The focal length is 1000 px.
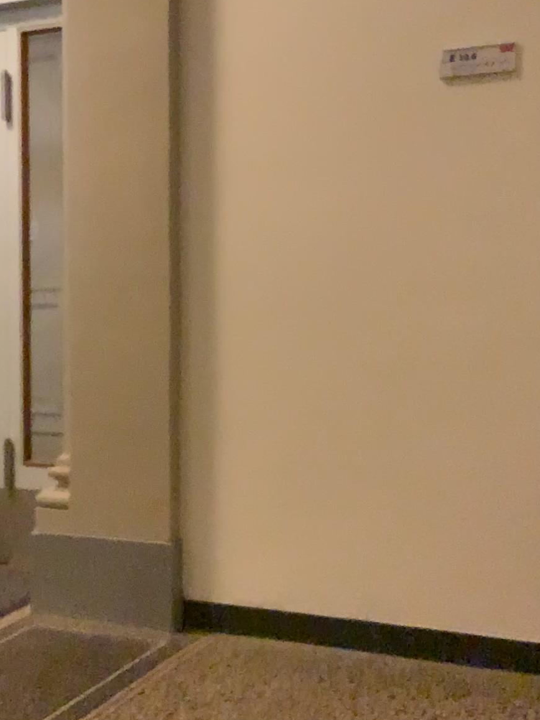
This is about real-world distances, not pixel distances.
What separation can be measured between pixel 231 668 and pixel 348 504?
602mm

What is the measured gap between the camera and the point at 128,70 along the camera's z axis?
127 inches

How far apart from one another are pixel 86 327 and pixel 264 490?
801 mm

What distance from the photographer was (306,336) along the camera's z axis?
313 cm

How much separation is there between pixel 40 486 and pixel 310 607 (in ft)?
4.64

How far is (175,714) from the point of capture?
8.24ft

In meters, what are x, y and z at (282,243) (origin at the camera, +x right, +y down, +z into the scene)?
(0.04, -0.37, 3.15)

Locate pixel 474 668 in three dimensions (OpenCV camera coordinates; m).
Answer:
(0.58, 0.87, 2.91)

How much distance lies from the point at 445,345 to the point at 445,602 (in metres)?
0.76

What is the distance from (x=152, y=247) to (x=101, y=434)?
644 mm

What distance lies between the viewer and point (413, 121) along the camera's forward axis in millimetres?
2993

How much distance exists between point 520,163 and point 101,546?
1783 millimetres

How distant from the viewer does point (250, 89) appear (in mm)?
3164

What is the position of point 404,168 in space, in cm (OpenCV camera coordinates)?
(40, -57, 301)

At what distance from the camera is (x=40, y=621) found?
3.24 m

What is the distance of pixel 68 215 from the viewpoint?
3.33 m

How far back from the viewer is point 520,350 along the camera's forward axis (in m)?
2.92

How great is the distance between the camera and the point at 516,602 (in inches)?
116
